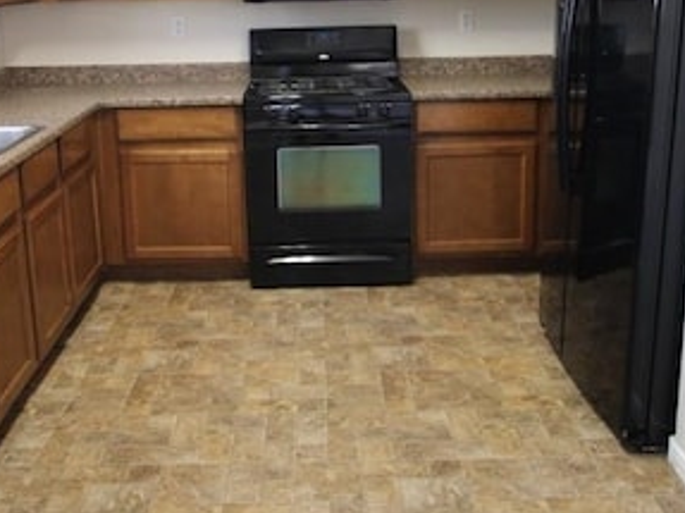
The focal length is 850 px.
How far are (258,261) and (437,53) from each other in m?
1.42

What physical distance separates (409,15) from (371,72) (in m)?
0.38

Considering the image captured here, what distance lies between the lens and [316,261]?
12.8ft

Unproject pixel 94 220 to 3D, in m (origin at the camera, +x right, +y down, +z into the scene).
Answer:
(-1.13, -0.16, 3.76)

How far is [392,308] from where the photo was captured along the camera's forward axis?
3.73m

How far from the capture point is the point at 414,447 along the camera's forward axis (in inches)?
106

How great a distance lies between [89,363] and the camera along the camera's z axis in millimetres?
3235

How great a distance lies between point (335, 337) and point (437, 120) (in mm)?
1085

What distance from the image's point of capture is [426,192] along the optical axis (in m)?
3.89

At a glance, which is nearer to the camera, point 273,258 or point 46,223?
point 46,223

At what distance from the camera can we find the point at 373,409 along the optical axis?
292 cm

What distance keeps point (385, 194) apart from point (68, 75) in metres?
1.77

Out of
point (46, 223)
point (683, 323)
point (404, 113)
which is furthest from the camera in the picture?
point (404, 113)

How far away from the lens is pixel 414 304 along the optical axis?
12.4 feet

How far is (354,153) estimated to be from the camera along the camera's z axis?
3.77 metres

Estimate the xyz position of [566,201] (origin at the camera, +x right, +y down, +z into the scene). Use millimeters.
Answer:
(786, -203, 3064)

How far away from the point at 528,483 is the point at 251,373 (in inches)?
42.9

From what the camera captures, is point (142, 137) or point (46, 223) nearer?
point (46, 223)

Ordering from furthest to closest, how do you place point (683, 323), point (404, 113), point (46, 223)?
point (404, 113) → point (46, 223) → point (683, 323)

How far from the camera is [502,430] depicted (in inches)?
110

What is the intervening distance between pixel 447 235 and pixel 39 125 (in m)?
1.90

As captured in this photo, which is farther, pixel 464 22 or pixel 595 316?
pixel 464 22

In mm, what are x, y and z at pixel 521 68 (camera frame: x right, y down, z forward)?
(900, -963, 4296)
